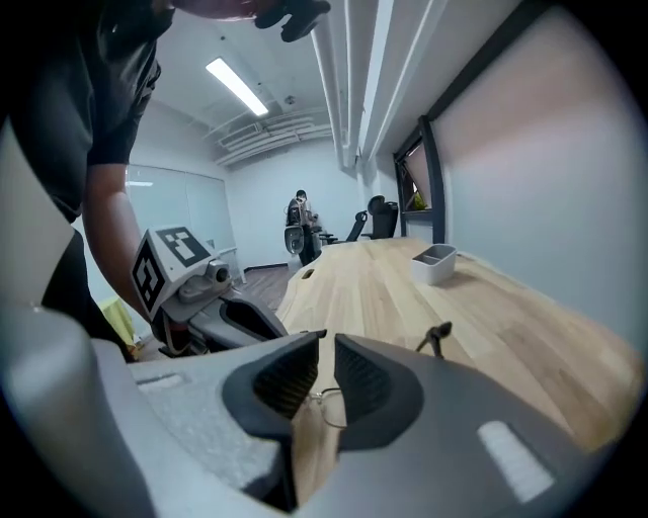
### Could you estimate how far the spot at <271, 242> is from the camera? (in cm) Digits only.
359.1

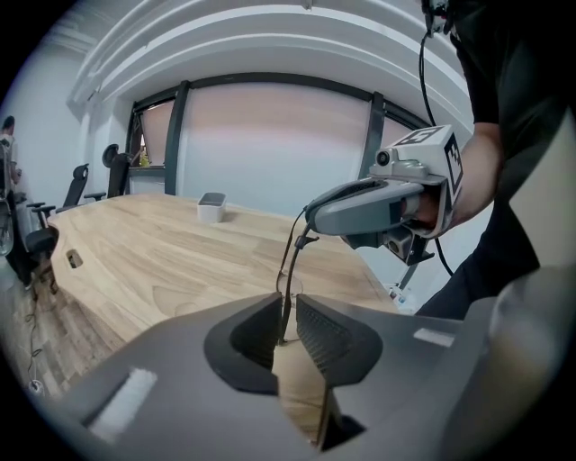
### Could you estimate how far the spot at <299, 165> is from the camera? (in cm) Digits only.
101.7

